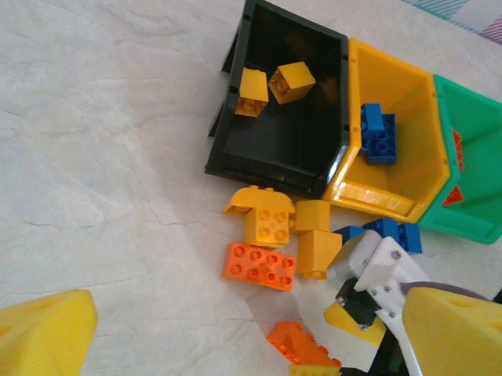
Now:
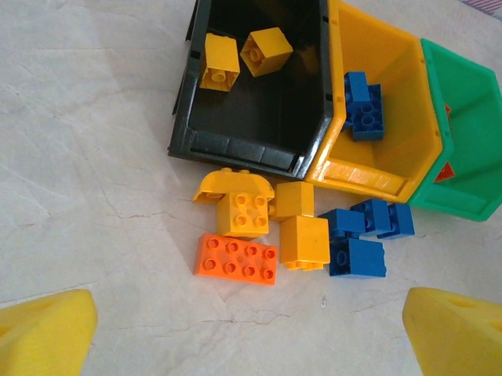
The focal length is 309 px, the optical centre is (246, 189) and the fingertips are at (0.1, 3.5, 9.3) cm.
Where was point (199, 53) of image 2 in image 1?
[237, 88]
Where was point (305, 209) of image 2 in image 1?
[321, 225]
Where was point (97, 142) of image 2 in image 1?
[144, 159]
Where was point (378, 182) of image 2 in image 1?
[389, 204]
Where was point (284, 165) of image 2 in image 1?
[304, 185]
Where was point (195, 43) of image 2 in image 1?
[234, 79]
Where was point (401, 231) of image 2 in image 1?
[410, 249]
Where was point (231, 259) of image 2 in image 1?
[255, 265]
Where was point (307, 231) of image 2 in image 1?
[322, 244]
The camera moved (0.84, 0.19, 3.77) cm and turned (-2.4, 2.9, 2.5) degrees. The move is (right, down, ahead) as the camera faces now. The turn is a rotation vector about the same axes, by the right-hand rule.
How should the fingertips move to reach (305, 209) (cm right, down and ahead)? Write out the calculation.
Same point in image 1: (321, 225)
Lens distortion: small
Corrected for the turn = (321, 225) rotated by (2.4, -2.9, -2.5) degrees = (306, 209)
Parallax in x = 306 - 305 = 1 px, too small to triangulate
Estimated depth ≈ 26.6 cm
Right of the camera = (x - centre x) · depth / focal length = (305 - 246) · 26.6 / 309 = 5.1 cm
Down from the camera = (y - centre y) · depth / focal length = (209 - 189) · 26.6 / 309 = 1.7 cm
From the fingertips = (right, down, depth) - fingertips = (5.1, 1.7, 26.6) - (0.1, 3.5, 9.3) = (5.0, -1.8, 17.3) cm
Is that point where the fingertips would close? no
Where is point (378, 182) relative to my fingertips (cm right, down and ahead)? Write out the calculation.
Same point in image 1: (389, 204)
Lens distortion: small
Corrected for the turn = (389, 204) rotated by (2.4, -2.9, -2.5) degrees = (371, 185)
Parallax in x = 371 - 378 = -7 px, too small to triangulate
Estimated depth ≈ 29.6 cm
Right of the camera = (x - centre x) · depth / focal length = (378 - 246) · 29.6 / 309 = 12.6 cm
Down from the camera = (y - centre y) · depth / focal length = (182 - 189) · 29.6 / 309 = -0.7 cm
From the fingertips = (right, down, depth) - fingertips = (12.6, -0.7, 29.6) - (0.1, 3.5, 9.3) = (12.5, -4.2, 20.3) cm
Is that point where the fingertips would close? no
